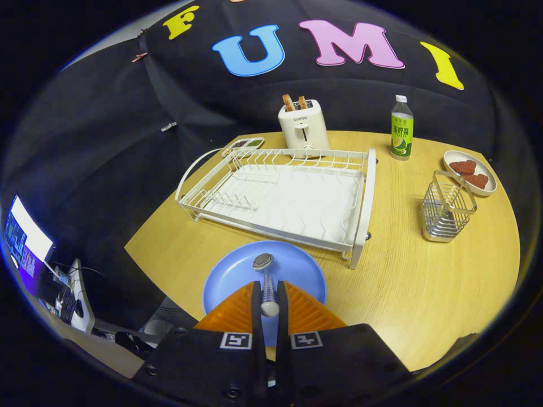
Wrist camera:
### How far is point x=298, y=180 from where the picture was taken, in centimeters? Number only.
44.3

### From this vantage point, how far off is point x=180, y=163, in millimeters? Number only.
886

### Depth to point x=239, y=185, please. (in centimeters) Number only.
49.8

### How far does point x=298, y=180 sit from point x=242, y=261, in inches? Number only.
10.1

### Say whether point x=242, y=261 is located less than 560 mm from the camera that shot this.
yes

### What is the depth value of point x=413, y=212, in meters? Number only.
0.285

